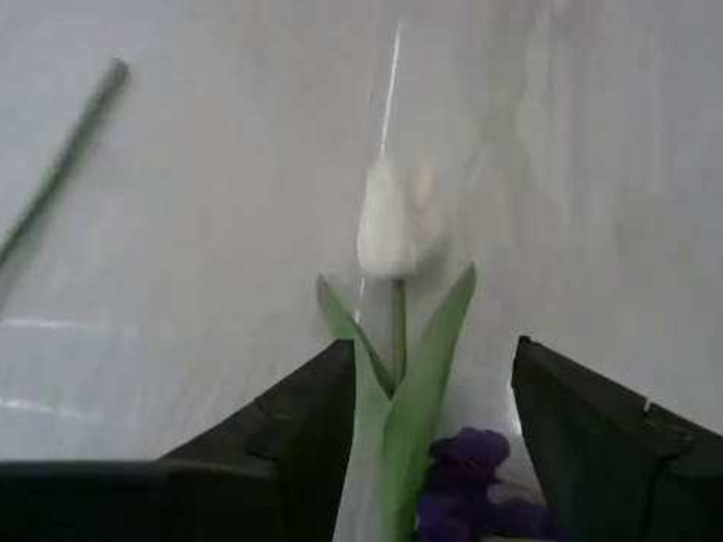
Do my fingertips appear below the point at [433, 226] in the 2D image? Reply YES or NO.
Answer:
YES
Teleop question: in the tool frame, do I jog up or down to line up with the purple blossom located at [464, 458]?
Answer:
down
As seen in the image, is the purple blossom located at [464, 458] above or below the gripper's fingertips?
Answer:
below
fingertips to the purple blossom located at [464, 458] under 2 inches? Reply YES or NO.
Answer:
NO
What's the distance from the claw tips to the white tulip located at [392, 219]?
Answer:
about 3.5 inches
